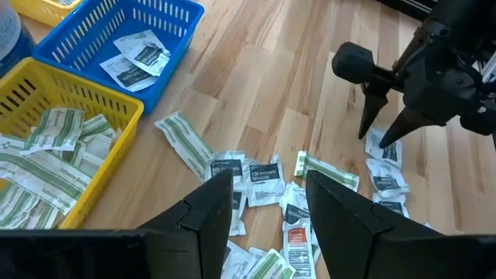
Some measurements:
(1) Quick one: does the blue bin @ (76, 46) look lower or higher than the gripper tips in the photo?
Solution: Higher.
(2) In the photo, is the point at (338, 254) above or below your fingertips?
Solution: Below.
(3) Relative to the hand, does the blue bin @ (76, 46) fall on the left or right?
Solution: Left.
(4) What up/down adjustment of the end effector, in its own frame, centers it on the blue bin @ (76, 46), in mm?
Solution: 60 millimetres up.
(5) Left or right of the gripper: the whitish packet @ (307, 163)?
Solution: Right.
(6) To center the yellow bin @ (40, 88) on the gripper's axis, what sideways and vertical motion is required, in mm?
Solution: 214 millimetres left / 21 millimetres up.
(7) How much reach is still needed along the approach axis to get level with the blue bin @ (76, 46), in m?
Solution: About 0.187 metres.
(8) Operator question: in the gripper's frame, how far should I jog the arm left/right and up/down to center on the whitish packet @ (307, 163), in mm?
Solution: 61 millimetres right / 76 millimetres down.
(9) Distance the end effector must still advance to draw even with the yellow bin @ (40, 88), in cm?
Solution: About 14.7 centimetres.
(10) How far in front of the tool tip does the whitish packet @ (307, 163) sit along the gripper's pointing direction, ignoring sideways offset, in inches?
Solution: About 7.4 inches.
